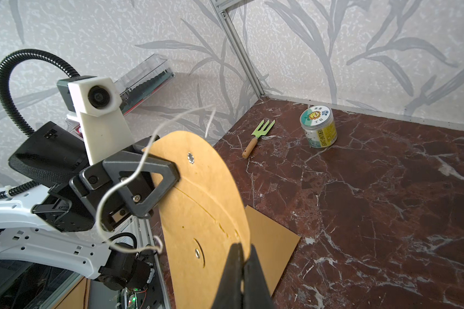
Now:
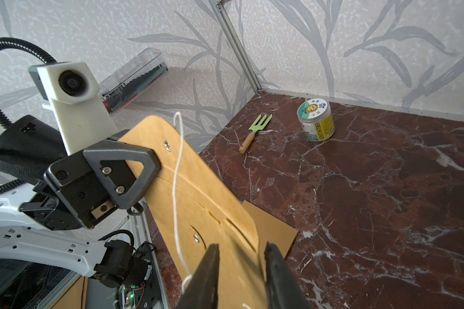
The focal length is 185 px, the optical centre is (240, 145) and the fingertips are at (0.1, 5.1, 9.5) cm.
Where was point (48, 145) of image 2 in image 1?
[67, 151]
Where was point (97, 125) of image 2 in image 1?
[117, 135]
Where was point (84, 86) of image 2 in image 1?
[108, 99]
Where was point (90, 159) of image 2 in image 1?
[110, 169]
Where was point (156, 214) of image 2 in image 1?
[164, 222]
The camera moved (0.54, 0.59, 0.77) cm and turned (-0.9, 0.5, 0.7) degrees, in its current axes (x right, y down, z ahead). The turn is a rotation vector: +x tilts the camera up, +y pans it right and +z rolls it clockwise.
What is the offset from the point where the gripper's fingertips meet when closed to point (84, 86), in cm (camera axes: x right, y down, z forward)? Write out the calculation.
Same point in image 1: (108, 99)
Lens distortion: small, but non-square pixels can throw off triangulation
Estimated depth: about 17.5 cm
Right of the camera: about -14.8 cm
Down from the camera: about -5.3 cm
From the fingertips = (right, down, depth) - fingertips = (-14.8, -5.3, 17.5) - (0.1, 5.1, 9.5) = (-14.9, -10.4, 8.0) cm
Would closing now pinch that exact spot? no
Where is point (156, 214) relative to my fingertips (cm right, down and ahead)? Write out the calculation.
Same point in image 1: (164, 222)
Lens distortion: small
Without the rotation = (164, 222) rotated by (0.9, -0.5, -0.7) degrees = (164, 220)
Shift in x = 164 - 156 = 8 px, too small to triangulate
Estimated depth: about 19.3 cm
Right of the camera: about -8.8 cm
Down from the camera: about 6.7 cm
From the fingertips = (right, down, depth) - fingertips = (-8.8, 6.7, 19.3) - (0.1, 5.1, 9.5) = (-8.9, 1.6, 9.8) cm
Would closing now pinch that exact spot? no
